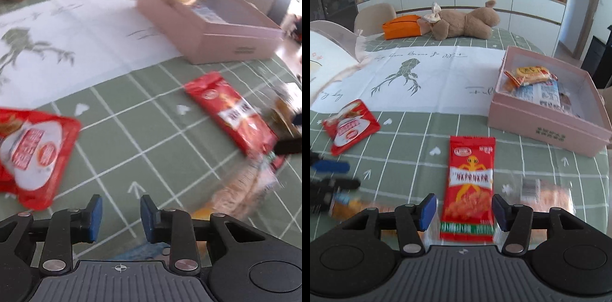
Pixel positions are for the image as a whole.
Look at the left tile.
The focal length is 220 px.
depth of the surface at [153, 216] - 10.7 cm
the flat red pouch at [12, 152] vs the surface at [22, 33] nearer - the flat red pouch at [12, 152]
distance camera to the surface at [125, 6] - 36.0 cm
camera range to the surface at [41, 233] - 8.2 cm
